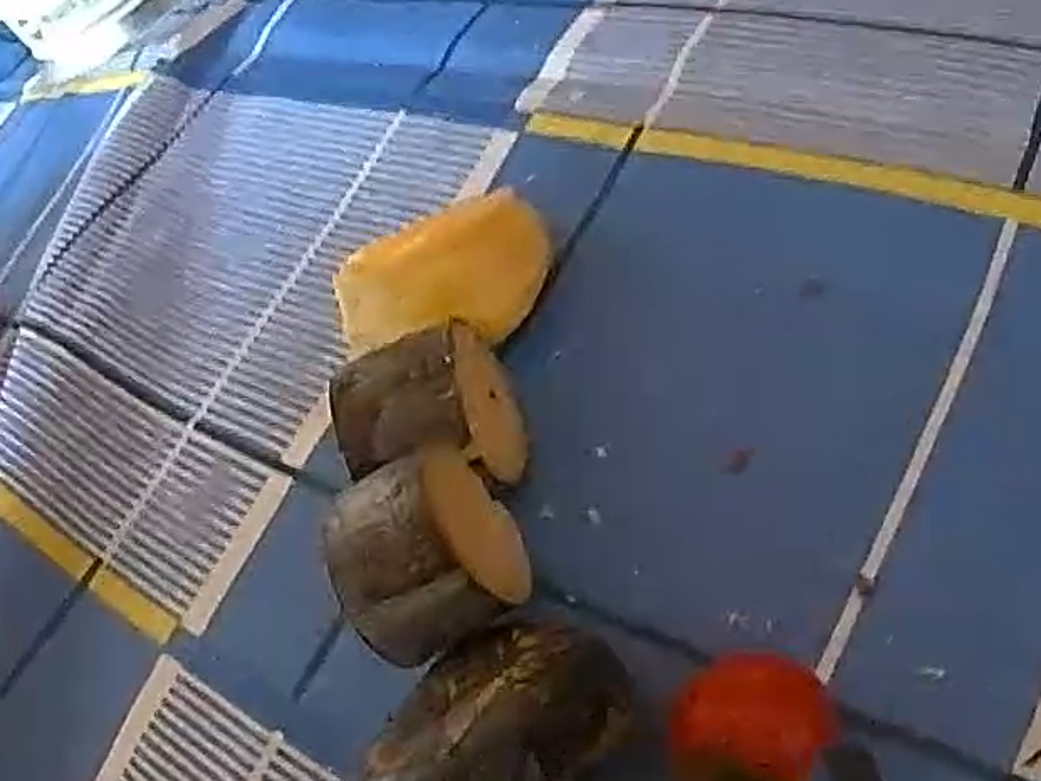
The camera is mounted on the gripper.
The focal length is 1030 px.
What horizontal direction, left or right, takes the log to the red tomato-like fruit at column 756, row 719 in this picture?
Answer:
Right
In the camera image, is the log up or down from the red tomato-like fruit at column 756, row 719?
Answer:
Up
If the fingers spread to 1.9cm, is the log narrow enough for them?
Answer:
No
